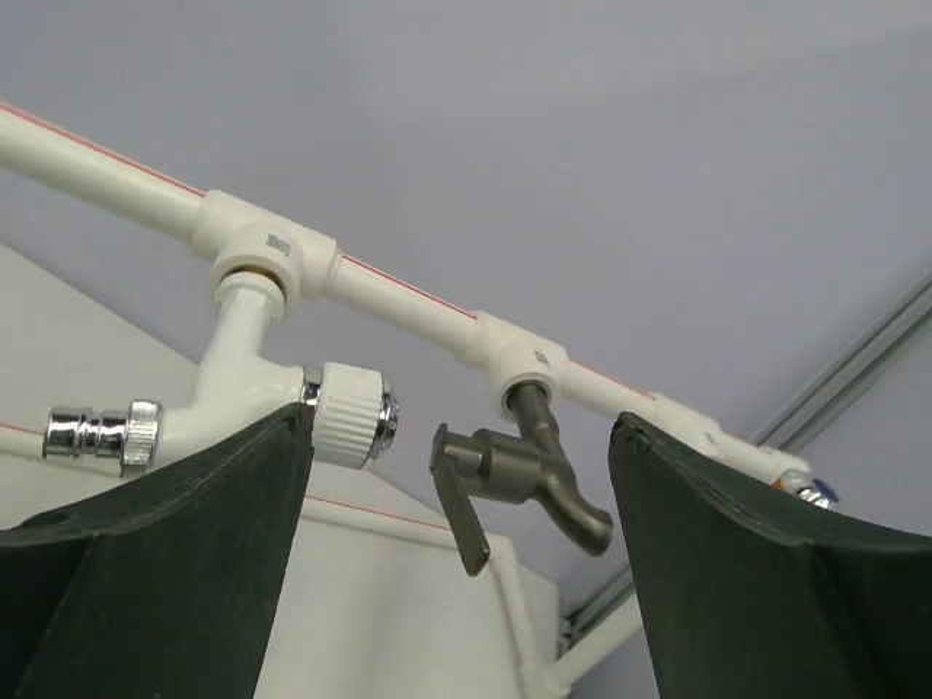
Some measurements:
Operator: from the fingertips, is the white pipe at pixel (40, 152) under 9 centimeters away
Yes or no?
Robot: no
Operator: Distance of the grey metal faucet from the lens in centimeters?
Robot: 22.9 centimeters
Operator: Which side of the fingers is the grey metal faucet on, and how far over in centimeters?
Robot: 1.1 centimeters to the right
